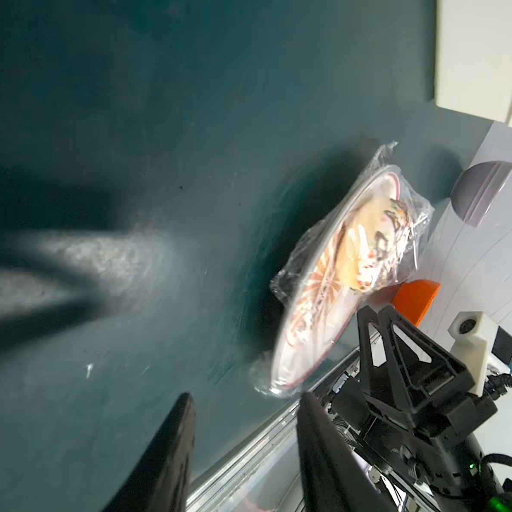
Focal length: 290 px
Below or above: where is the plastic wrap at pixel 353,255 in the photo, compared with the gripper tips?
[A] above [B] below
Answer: [A] above
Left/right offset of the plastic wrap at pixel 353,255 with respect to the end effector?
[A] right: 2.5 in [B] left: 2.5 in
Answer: [A] right: 2.5 in
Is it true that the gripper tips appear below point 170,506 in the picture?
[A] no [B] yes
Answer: [A] no
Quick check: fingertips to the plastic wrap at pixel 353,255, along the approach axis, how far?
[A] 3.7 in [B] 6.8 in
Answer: [A] 3.7 in
